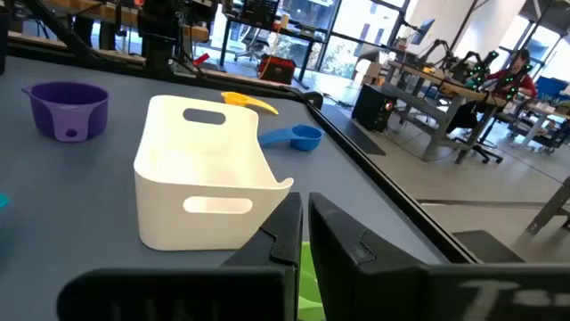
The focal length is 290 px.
**Question:** Compute the lateral displacement of the basket @ 210,193 from the center of the fingertips. Round it. Spell it out.
**Answer:** Seven centimetres to the left.

**Question:** Depth to the basket @ 210,193, please. Round it. Spell it out.
**Answer:** Twenty-three centimetres.

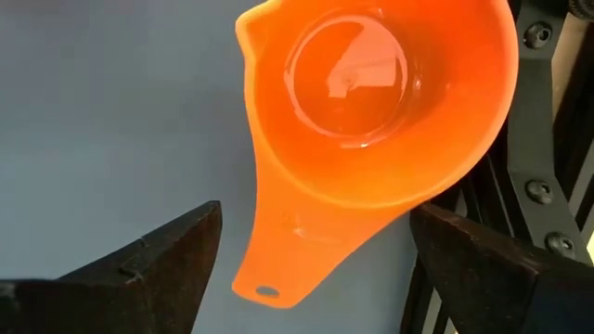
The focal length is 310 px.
**Question:** Depth to the orange cup @ 380,75, please. Round it. Spell it out.
**Answer:** Twelve centimetres.

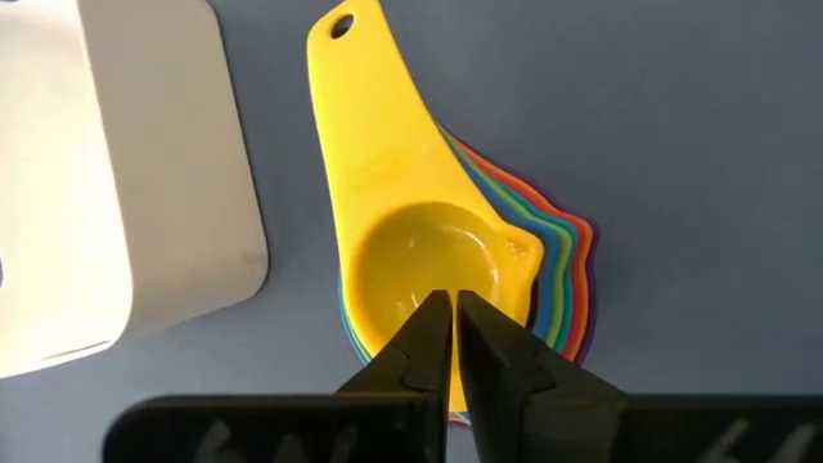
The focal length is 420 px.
**Question:** Depth to the yellow measuring cup @ 427,239, please. Round it. Spell it out.
**Answer:** Twelve centimetres.

